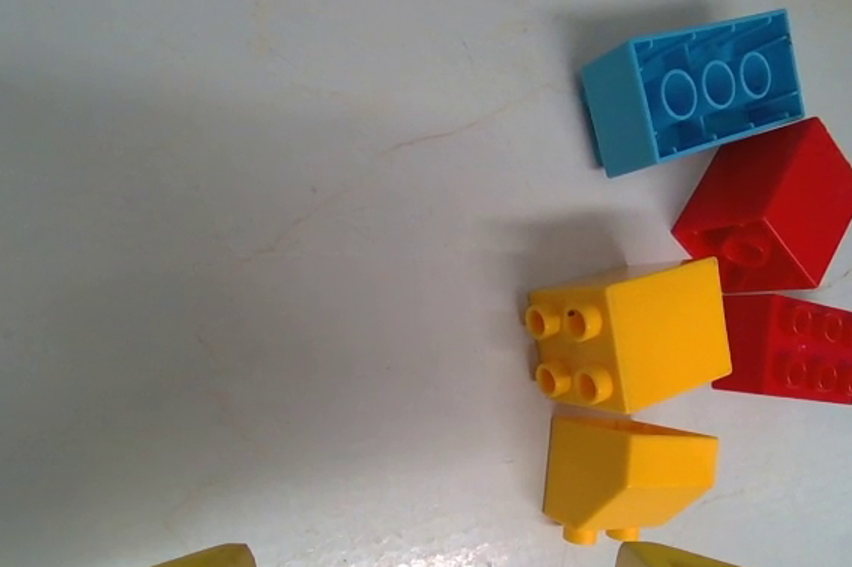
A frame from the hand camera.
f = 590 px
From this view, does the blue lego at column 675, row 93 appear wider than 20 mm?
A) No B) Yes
B) Yes

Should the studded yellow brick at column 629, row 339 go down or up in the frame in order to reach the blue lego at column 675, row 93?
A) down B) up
B) up

